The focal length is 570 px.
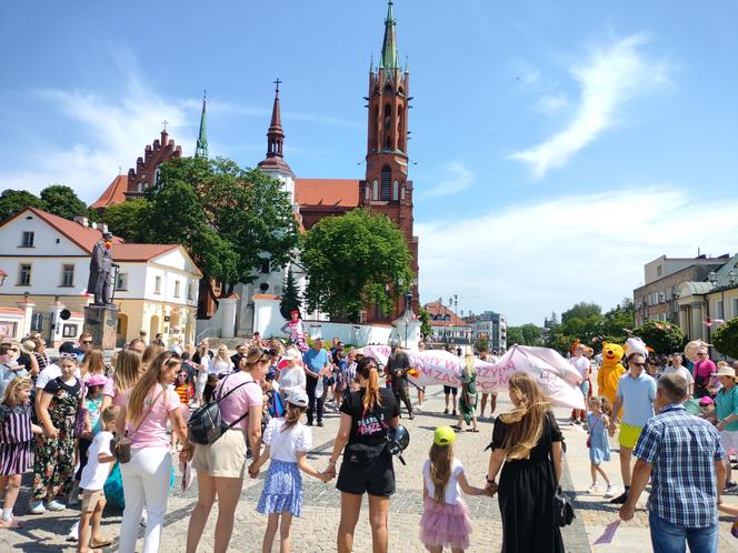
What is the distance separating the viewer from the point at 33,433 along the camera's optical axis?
22.1 ft

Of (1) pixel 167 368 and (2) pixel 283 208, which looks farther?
(2) pixel 283 208

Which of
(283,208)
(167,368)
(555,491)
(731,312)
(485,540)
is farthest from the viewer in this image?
(283,208)

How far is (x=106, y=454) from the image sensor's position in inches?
205

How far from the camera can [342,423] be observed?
489 cm

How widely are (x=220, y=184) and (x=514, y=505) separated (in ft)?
164

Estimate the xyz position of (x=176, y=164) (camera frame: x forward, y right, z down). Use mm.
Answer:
(50469, -17210, -9969)

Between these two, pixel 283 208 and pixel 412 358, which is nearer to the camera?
pixel 412 358

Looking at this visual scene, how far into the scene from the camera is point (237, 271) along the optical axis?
166 feet

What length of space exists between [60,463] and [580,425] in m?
11.9

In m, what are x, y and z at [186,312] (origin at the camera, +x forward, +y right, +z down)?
(49.22, -15.91, 3.14)

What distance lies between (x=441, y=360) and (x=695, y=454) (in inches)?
481

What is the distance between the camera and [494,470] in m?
4.13

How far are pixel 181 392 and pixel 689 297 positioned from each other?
180ft

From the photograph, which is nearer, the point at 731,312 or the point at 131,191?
the point at 731,312

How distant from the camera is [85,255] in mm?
41688

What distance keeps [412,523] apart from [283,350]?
8678 mm

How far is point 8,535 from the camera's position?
573 cm

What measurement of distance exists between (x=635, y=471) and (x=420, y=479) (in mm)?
5112

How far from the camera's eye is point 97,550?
5402mm

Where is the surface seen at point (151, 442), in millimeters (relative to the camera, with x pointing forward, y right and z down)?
(4691, -1803, 1379)

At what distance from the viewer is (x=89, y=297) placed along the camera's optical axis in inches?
1588

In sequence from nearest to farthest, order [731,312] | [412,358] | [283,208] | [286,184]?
1. [412,358]
2. [731,312]
3. [283,208]
4. [286,184]
